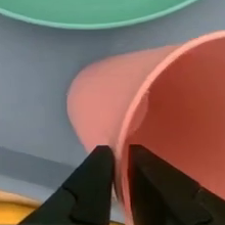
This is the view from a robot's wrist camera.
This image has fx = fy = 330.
depth of the pink cup located at (222, 124)
Tell me briefly.
Answer: 15.7 centimetres.
How far is pixel (108, 158) from me, looking through this camera? Tell me briefly.
Answer: Around 9.3 centimetres.
More than 50 centimetres between the camera and pixel (31, 142)?
Answer: No.
